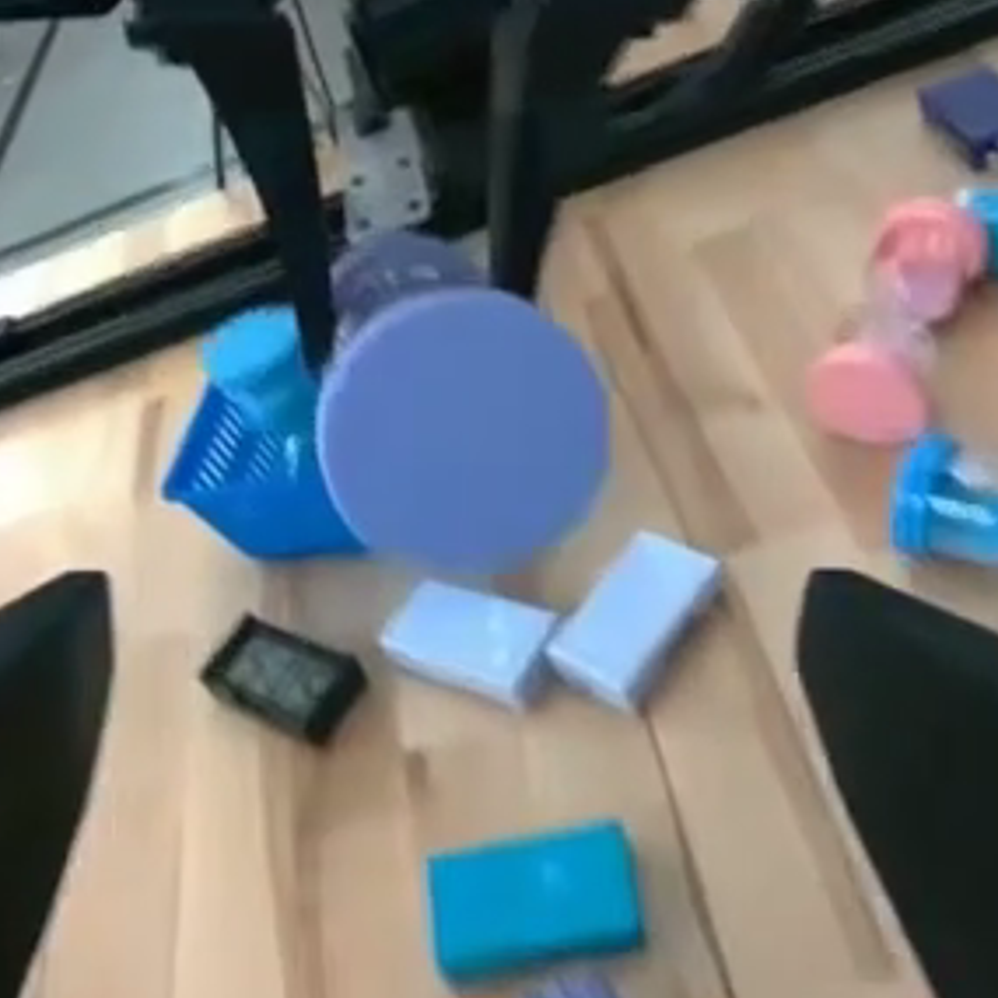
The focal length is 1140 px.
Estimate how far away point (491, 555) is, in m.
0.173
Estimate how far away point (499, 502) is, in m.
0.171
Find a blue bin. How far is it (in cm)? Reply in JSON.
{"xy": [246, 477], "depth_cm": 51.1}
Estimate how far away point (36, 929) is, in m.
0.088
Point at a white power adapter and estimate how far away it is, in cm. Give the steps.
Position in the image: (656, 586)
Opposite edges: (597, 589), (674, 644)
Span in the image = √((674 - 597)² + (644 - 589)²) = 95 px
True span ≈ 3.4 cm
Depth = focal length × true span / span in the image = 1140 × 3.4 / 95 = 40.8 cm
